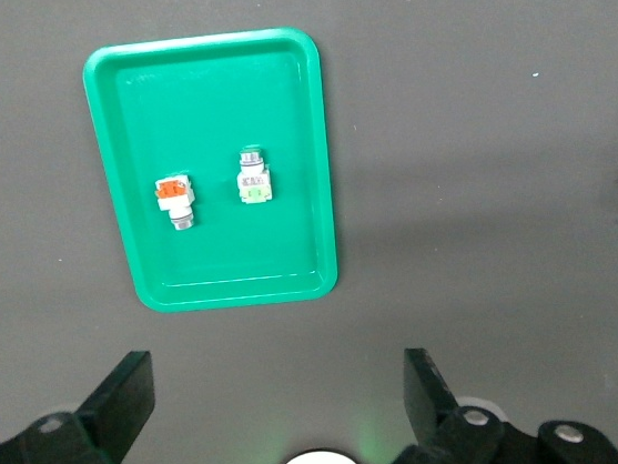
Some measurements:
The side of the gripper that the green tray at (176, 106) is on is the left.
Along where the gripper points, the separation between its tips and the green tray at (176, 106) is 14 inches.
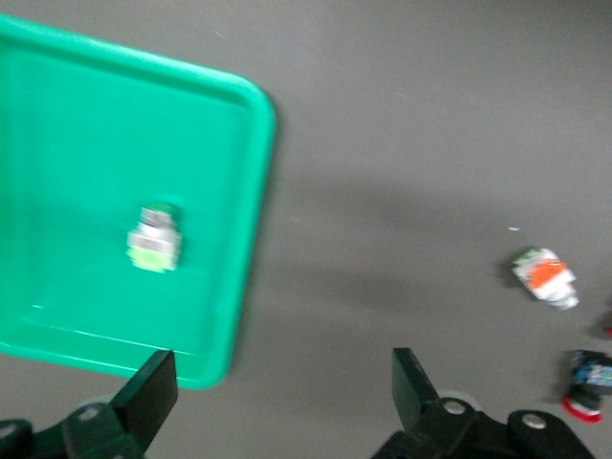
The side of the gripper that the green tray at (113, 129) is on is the left.
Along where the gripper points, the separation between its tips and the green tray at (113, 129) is 7 inches.
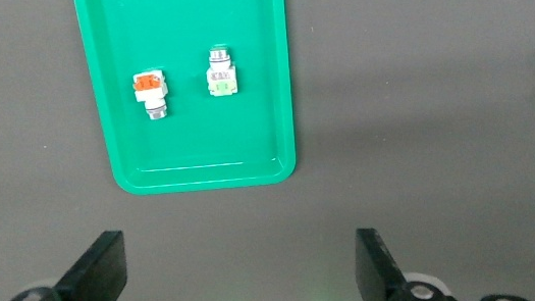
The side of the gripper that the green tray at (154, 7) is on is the left.
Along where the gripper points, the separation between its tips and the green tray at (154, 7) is 15 inches.
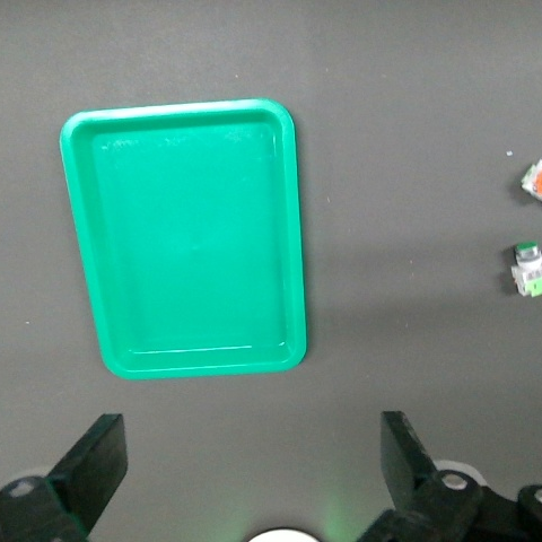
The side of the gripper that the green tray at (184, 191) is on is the left.
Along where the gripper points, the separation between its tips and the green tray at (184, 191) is 15 inches.
